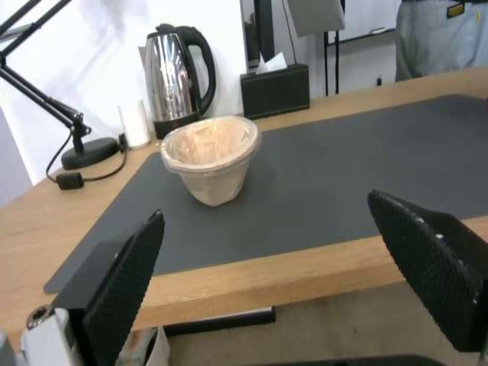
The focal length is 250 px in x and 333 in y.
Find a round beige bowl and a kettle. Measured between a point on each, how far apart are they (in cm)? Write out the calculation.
Round beige bowl: at (211, 151), depth ≈ 45.1 cm
Kettle: at (177, 103), depth ≈ 69.7 cm
Offset in the image plane ≈ 18.0 cm
Depth offset = 69.7 − 45.1 = 24.6 cm
Straight-line distance = √(offset in the image plane² + depth offset²) = √(18.0² + 24.6²) = 30.5 cm
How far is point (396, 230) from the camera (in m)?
0.103
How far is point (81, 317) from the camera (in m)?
0.065
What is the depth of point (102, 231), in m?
0.361
